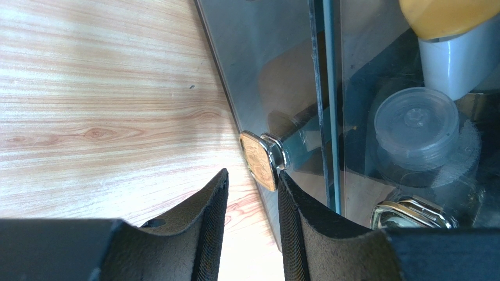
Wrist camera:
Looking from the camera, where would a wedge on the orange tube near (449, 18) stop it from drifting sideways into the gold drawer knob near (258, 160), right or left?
left
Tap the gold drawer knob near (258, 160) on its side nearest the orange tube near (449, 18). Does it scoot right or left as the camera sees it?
left
